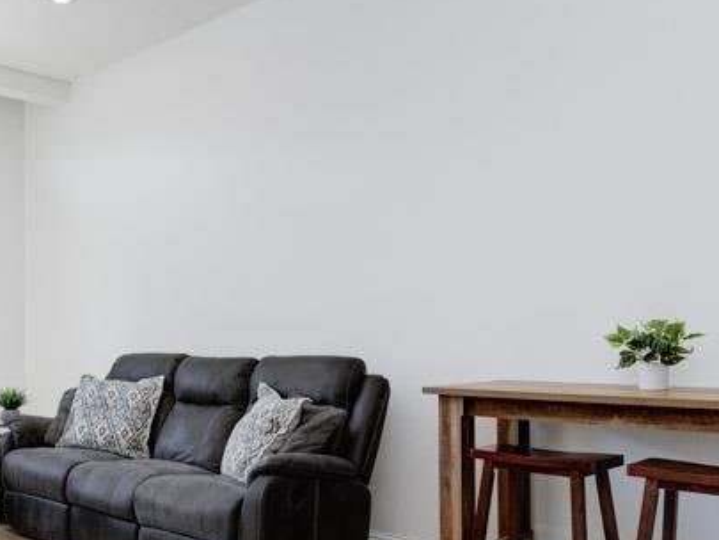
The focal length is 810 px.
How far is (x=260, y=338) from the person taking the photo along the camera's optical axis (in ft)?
14.8

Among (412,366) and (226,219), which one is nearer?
(412,366)

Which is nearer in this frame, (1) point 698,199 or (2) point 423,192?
(1) point 698,199

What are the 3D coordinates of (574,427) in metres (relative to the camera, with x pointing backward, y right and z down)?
(-3.50, 0.83, 0.65)

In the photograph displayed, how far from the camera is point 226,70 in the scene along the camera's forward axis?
4.85 metres

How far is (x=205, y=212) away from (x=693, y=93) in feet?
8.46

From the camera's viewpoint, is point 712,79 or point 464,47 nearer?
point 712,79

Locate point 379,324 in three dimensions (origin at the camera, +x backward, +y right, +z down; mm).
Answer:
(-4077, 72, 277)

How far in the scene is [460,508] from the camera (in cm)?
305

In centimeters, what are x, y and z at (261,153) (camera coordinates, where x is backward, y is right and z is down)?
(-462, -57, -63)

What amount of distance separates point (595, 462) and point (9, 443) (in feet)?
9.82

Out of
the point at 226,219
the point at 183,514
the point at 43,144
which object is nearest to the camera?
the point at 183,514

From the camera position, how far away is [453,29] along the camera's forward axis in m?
3.99

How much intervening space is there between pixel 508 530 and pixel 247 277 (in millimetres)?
2081

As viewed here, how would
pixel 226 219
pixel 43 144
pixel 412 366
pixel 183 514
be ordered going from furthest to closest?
pixel 43 144 → pixel 226 219 → pixel 412 366 → pixel 183 514

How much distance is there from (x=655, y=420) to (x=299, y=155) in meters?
2.37

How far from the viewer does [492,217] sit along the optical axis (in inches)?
149

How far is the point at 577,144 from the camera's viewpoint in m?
3.60

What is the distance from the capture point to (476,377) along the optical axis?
374cm

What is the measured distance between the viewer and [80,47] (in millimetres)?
5180

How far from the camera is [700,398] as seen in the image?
2616 mm

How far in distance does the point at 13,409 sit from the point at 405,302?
265cm

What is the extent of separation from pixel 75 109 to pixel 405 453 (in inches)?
142
